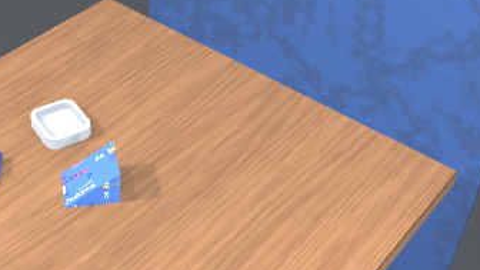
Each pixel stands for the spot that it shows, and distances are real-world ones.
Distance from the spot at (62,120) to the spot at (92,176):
5.9 inches
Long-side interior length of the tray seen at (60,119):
2.6 inches
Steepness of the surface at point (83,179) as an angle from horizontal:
35 deg
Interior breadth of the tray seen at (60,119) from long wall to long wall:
2.3 inches
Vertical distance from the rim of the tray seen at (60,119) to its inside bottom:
0.5 inches
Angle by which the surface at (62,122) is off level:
0 deg
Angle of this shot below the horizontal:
41 deg
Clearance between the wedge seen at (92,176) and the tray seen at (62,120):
2.0 inches
